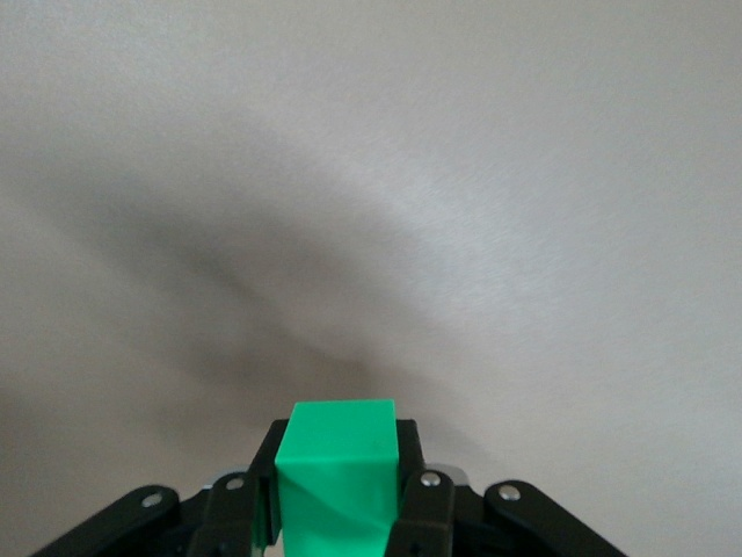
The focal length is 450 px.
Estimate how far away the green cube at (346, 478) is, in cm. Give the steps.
Actual size ≈ 3.4 cm
Edge pixels: (279, 480), (398, 477)
Size in the image = sqrt((398 - 279)^2 + (480 - 477)^2) = 119 px
Depth = focal length * actual size / size in the image = 450 * 3.4 / 119 = 12.9 cm
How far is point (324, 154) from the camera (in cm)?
18.6
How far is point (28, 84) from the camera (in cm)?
18.2
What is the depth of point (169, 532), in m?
0.105
